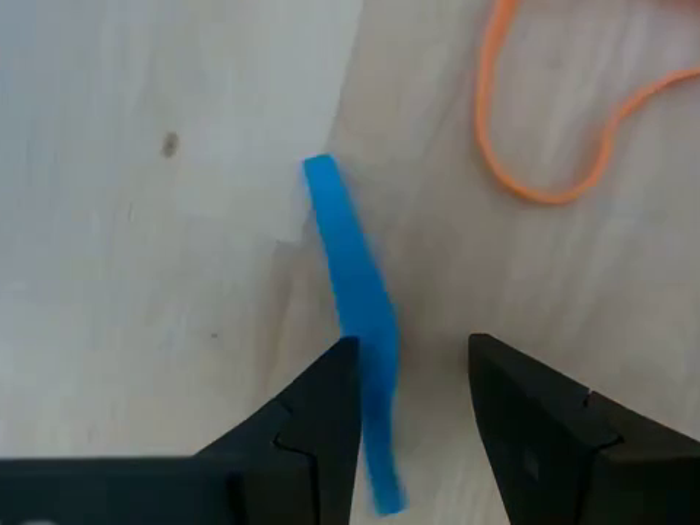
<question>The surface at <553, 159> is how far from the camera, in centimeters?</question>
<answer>10.3 cm</answer>
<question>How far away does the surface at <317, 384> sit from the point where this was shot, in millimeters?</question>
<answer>79 mm</answer>
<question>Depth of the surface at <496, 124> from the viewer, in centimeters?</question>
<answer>10.4 cm</answer>
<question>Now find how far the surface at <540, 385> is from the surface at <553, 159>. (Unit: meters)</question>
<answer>0.053 m</answer>
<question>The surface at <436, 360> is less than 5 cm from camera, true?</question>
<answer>no</answer>
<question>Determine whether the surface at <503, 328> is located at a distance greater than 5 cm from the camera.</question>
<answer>yes</answer>
